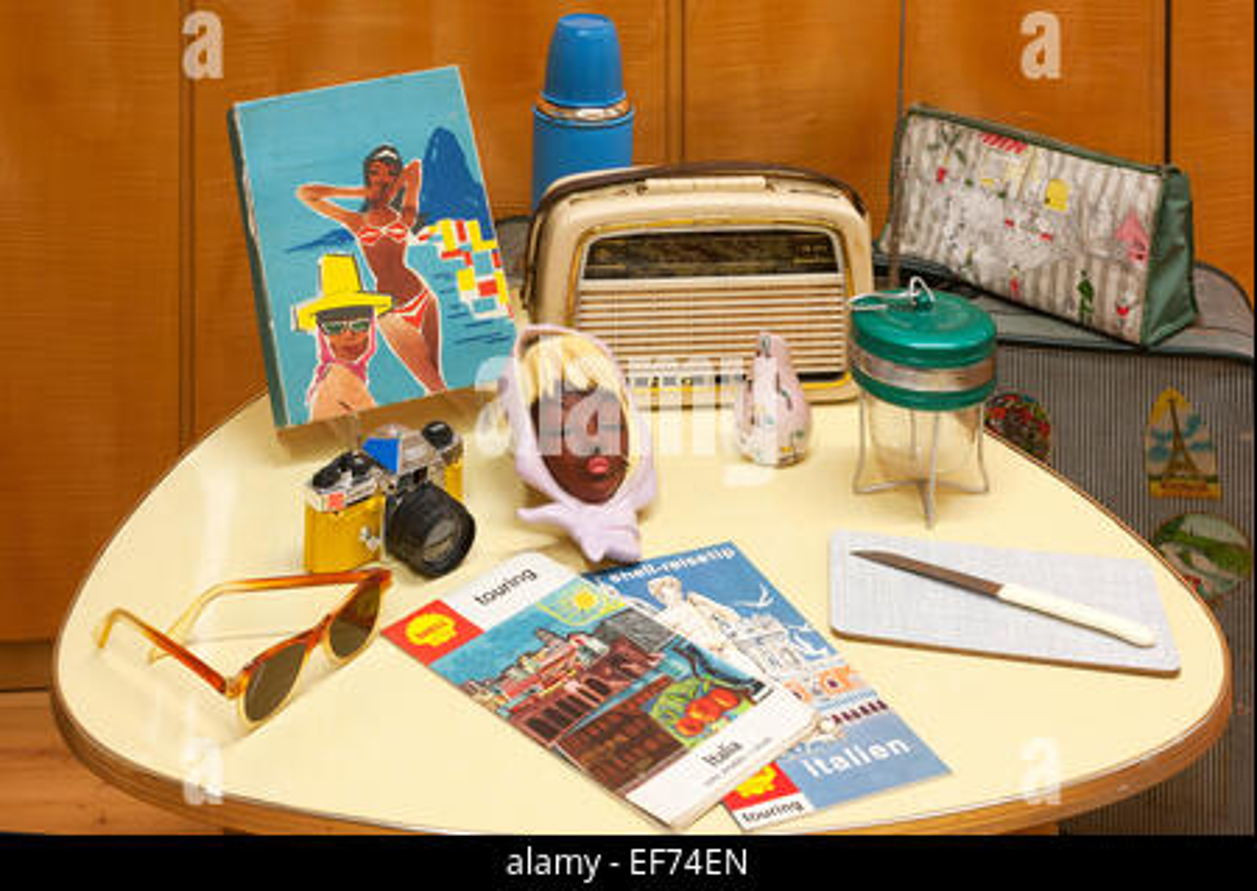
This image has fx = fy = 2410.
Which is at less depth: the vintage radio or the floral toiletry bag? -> vintage radio
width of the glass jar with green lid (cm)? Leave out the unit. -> 9
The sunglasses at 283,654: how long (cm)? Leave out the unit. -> 17
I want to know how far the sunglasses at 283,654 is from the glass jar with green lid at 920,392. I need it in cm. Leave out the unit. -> 47
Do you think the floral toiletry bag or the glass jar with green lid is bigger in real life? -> floral toiletry bag
